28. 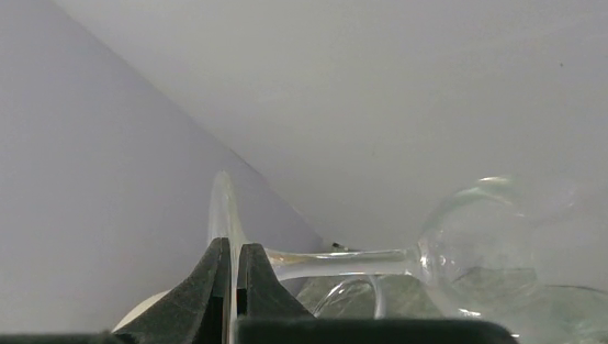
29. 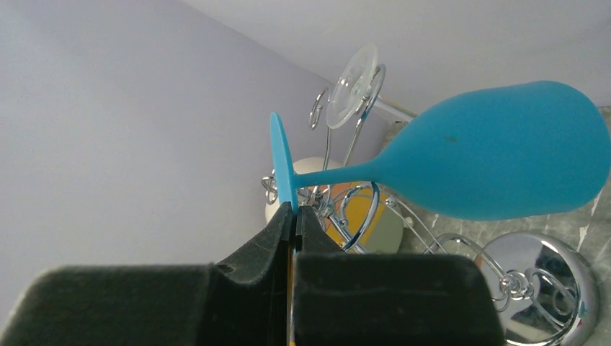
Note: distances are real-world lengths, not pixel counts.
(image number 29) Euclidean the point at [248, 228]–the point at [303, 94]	36 cm.
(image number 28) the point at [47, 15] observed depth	59 cm.
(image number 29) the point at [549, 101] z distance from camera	17 cm.
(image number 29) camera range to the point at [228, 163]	74 cm.
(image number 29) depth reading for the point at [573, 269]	34 cm.
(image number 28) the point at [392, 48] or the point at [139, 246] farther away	The point at [139, 246].
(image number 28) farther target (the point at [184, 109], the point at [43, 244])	The point at [184, 109].
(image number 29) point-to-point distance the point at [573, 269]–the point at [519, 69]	26 cm.
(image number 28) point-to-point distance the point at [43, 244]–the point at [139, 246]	13 cm.
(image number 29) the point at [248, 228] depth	77 cm.
